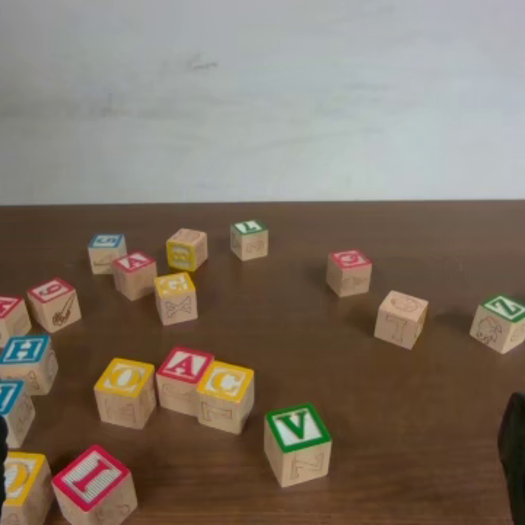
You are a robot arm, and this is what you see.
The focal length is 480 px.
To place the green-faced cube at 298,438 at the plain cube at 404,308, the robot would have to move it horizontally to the right in the image.
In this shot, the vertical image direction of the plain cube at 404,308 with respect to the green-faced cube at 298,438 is up.
